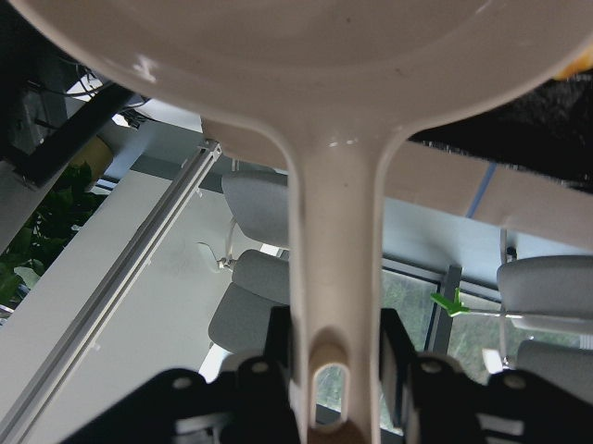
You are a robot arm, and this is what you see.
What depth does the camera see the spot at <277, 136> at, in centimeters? 13.7 cm
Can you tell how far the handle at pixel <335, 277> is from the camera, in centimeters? 13.2 cm
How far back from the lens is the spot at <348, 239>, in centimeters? 13.1 cm
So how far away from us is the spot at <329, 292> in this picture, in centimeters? 13.3 cm
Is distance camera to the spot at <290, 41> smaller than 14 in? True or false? true
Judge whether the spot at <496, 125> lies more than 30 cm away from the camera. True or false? true
